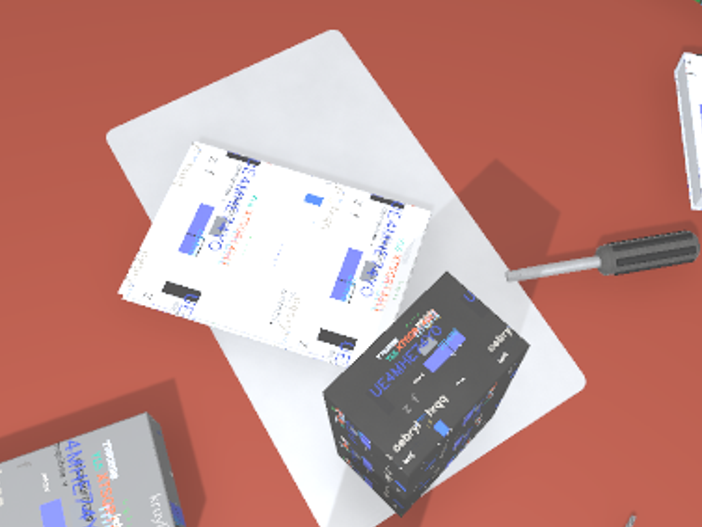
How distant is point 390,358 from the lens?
17.84 inches

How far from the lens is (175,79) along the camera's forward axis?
0.730 m

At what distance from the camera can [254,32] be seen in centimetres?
74.7

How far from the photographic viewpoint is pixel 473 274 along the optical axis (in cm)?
65.5

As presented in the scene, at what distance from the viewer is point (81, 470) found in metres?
0.573

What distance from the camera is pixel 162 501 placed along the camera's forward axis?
56.3cm

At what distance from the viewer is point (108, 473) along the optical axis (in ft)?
1.873
